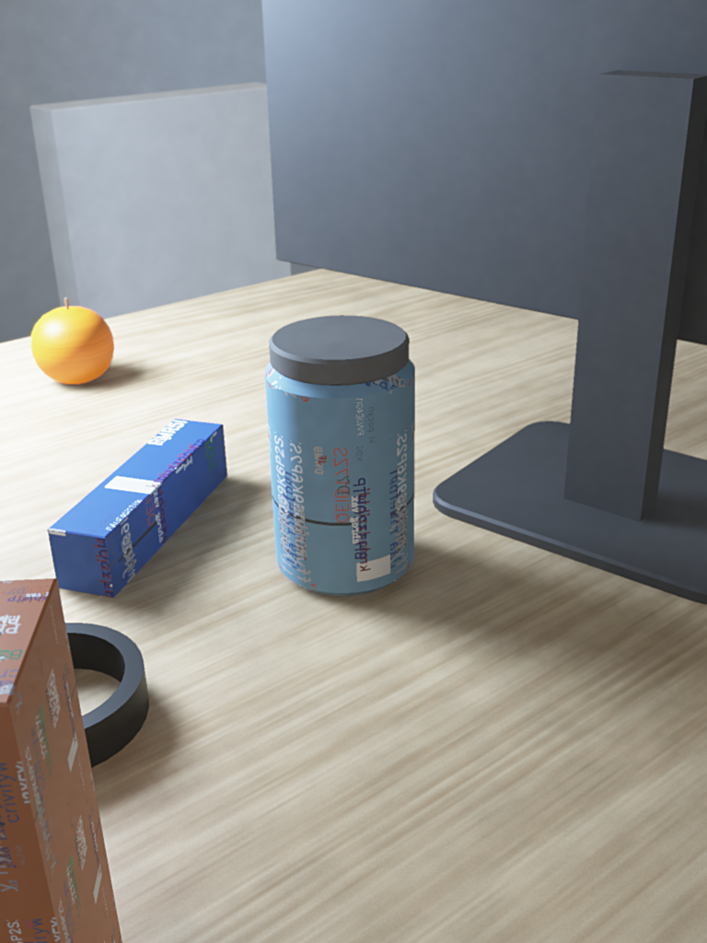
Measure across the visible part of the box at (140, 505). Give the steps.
True span ≈ 5.6 cm
Endpoints: (110, 475), (171, 536)
Span in pixels = √((171 − 110)² + (536 − 475)²) = 86 px
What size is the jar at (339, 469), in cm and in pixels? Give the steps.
True span ≈ 16.5 cm
Endpoints: (339, 315), (339, 595)
Span in pixels = 595 − 315 = 280 px
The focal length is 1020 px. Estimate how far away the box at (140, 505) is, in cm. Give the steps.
Distance from the camera = focal length × true span / span in pixels = 1020 × 5.6 / 86 = 66.4 cm
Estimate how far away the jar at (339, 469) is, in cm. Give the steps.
Distance from the camera = focal length × true span / span in pixels = 1020 × 16.5 / 280 = 60.1 cm
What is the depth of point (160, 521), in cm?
66.2
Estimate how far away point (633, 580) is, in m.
0.62
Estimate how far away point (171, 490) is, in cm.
67.1
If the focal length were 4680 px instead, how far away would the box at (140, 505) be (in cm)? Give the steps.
Distance from the camera = focal length × true span / span in pixels = 4680 × 5.6 / 86 = 304.7 cm
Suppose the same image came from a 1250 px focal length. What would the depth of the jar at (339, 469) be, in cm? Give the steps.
Distance from the camera = focal length × true span / span in pixels = 1250 × 16.5 / 280 = 73.7 cm
